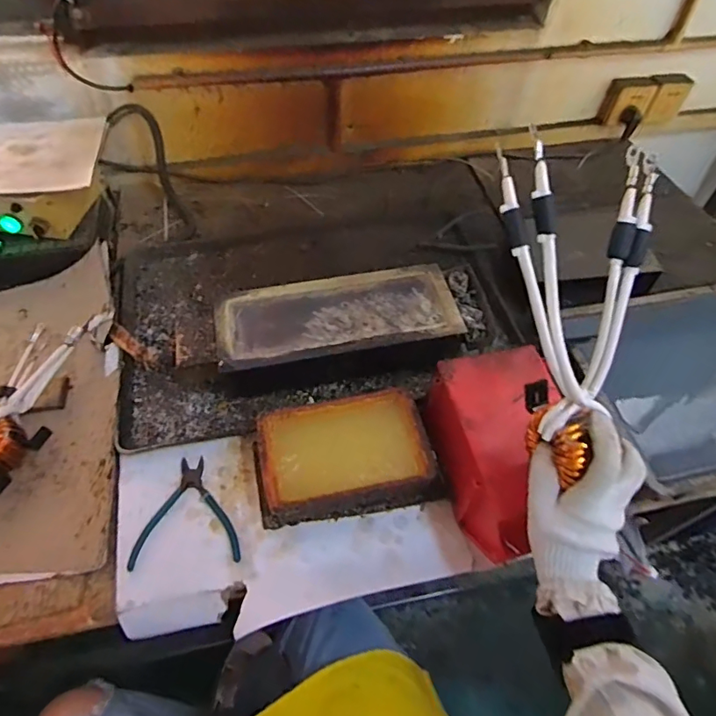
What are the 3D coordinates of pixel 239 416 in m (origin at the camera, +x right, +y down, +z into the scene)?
(-0.167, 0.083, 0.708)

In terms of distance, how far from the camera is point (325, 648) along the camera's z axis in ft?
2.01

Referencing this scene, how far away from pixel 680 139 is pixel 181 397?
1.41 meters

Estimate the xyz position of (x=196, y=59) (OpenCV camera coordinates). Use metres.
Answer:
(-0.287, -0.533, 0.893)

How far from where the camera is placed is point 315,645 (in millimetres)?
626

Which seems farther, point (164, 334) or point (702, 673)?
point (702, 673)

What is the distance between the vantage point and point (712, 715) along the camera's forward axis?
118.0cm

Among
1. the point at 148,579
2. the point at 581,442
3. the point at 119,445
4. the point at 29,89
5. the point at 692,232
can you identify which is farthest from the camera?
the point at 692,232

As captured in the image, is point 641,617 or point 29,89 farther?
point 641,617

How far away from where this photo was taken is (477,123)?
1066mm

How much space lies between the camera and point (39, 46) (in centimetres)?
84.1

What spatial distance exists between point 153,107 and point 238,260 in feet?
1.10

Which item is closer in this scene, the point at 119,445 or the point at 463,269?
the point at 119,445

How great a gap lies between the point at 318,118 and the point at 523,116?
1.433 feet

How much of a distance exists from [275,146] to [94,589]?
2.860 ft

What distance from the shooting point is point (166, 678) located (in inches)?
43.65

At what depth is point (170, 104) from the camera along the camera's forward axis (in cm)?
93.8

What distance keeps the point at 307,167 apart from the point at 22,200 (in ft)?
1.73

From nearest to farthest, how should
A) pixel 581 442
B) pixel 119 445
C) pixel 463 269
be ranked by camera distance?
1. pixel 581 442
2. pixel 119 445
3. pixel 463 269

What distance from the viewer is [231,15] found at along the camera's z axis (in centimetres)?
85.7

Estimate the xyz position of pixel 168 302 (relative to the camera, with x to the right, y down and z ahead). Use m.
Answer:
(-0.318, -0.093, 0.837)

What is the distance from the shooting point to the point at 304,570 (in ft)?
1.90

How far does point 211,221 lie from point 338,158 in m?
0.32
